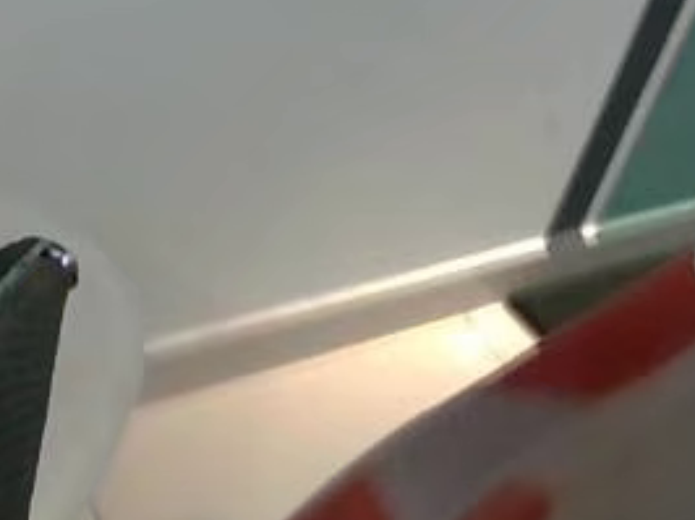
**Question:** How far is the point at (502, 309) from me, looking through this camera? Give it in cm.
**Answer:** 128 centimeters

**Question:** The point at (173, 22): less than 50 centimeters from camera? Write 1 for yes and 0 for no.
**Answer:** 0

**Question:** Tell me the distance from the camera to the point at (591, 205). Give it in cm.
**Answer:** 127 centimeters

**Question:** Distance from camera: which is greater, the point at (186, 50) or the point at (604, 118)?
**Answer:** The point at (604, 118)

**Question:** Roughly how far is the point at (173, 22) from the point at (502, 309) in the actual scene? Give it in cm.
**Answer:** 61 centimeters

